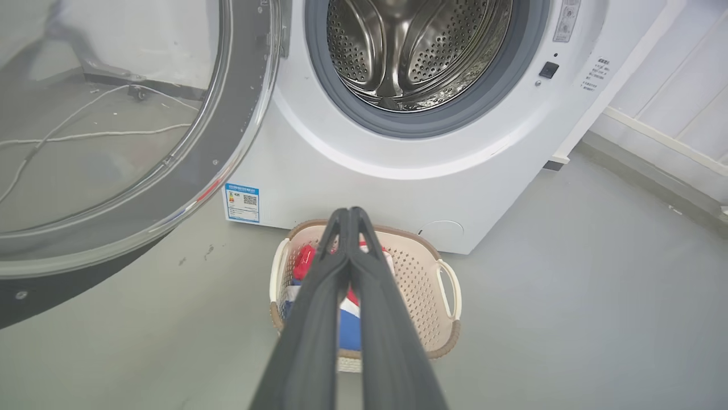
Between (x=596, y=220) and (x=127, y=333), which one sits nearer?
(x=127, y=333)

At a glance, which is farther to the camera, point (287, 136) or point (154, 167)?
point (287, 136)

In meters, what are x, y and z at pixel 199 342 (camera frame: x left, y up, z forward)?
(0.277, -0.251, 0.474)

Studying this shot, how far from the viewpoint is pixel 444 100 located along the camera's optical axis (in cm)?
51.0

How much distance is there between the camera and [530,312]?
67.6cm

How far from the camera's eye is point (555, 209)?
1038 millimetres

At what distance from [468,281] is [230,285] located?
1.813ft

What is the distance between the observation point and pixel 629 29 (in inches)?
14.54

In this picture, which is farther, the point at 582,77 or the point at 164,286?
the point at 164,286

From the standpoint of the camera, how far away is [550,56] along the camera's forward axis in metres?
0.42

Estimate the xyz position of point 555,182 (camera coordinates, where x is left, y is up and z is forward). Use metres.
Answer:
(-0.840, 0.060, 1.191)

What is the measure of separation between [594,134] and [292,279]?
6.330ft

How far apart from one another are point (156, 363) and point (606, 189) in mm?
1702

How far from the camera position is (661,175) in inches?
55.13

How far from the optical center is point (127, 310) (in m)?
0.48

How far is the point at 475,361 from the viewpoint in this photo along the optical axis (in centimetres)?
55.9

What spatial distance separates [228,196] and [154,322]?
259 millimetres

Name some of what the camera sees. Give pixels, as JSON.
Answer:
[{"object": "white cable", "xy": [85, 136]}]
